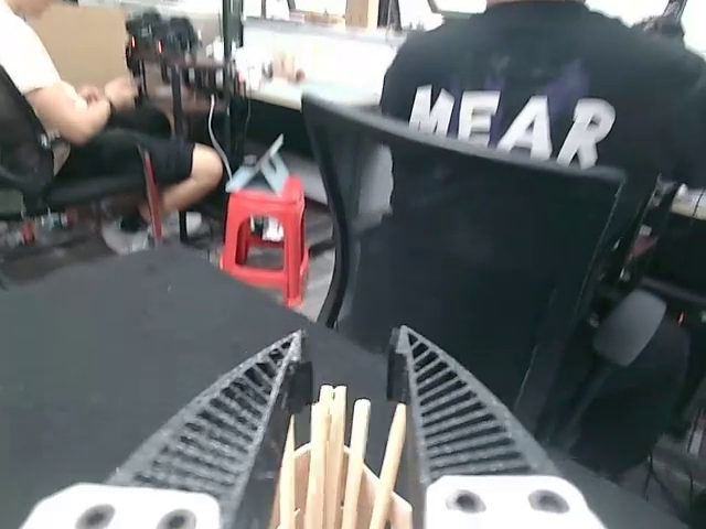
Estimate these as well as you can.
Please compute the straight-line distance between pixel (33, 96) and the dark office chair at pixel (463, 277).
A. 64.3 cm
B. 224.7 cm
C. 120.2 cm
C
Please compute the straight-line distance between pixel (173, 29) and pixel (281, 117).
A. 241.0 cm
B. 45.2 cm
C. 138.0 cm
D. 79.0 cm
B
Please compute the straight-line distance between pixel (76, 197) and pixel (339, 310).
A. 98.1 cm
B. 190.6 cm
A
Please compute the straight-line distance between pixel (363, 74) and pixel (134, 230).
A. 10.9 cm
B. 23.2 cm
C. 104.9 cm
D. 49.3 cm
C
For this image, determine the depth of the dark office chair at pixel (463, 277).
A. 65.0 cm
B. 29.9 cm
A
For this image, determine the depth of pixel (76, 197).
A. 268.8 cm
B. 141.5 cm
B
